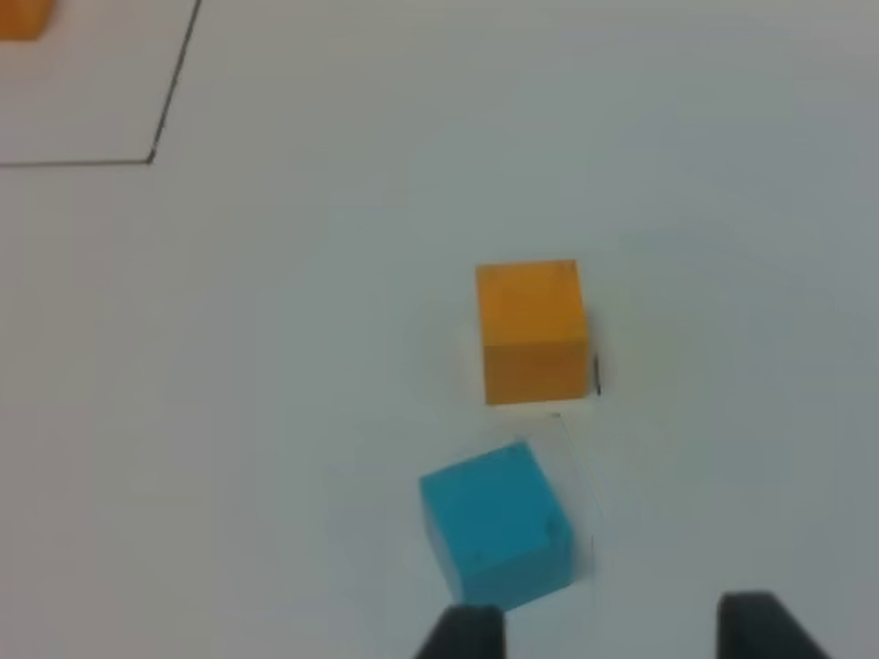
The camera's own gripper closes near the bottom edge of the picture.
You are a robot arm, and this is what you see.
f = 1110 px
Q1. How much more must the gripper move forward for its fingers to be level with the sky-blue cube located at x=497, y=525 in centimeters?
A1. Around 22.1 centimeters forward.

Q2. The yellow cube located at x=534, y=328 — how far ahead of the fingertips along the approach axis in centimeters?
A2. The yellow cube located at x=534, y=328: 29.3 centimeters.

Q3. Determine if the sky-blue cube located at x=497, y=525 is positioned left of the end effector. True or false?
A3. True.

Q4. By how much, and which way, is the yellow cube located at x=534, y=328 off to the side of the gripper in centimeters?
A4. Estimate: 0.5 centimeters to the left.

